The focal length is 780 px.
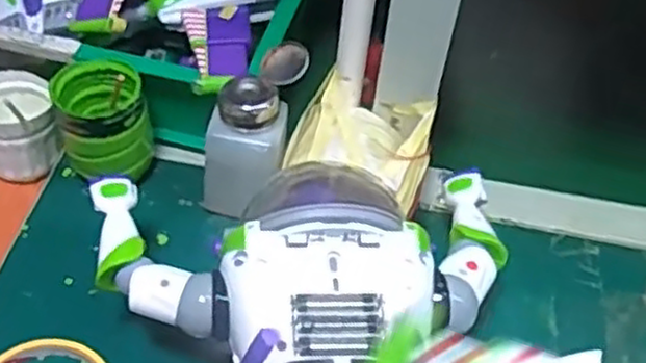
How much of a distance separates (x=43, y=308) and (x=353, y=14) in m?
0.278

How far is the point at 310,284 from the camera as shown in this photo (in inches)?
16.74

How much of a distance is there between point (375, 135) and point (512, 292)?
0.480 feet

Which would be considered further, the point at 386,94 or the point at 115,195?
the point at 386,94

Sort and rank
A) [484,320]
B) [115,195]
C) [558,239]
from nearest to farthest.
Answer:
[115,195] < [484,320] < [558,239]

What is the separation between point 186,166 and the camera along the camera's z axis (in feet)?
1.986

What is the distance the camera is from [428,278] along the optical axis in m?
0.443

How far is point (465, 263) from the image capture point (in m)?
0.473

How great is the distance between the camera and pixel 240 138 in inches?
20.32

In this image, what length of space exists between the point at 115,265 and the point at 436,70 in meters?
0.236

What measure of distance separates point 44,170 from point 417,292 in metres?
0.315

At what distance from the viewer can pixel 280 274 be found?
16.73 inches

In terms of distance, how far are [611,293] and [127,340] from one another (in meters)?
0.334

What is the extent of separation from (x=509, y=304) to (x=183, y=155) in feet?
0.885

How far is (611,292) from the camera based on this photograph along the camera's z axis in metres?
0.562

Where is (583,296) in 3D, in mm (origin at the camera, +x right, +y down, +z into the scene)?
(179, 80, 555)

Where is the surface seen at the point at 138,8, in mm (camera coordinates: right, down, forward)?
(-153, -143, 634)

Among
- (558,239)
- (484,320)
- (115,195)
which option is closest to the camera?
(115,195)

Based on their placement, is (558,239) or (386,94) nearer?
(386,94)

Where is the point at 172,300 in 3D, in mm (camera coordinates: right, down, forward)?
(-85, 67, 432)

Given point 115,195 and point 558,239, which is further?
point 558,239

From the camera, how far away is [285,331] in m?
0.410

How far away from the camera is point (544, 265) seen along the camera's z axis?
0.570 m
